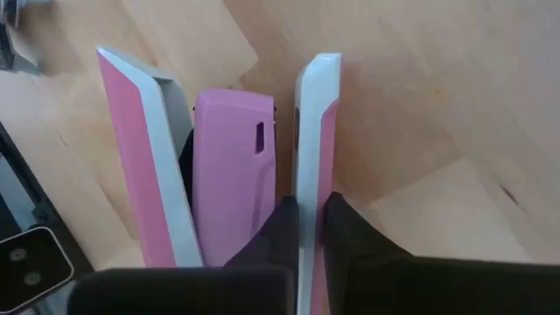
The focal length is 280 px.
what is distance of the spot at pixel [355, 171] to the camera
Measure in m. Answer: About 0.124 m from the camera.
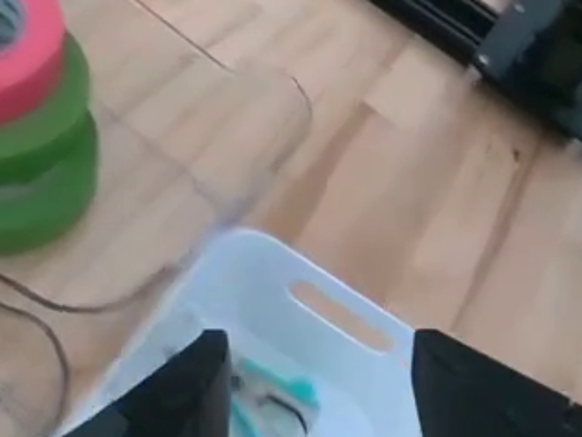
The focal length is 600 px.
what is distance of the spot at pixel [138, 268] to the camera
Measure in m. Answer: About 0.338 m from the camera.
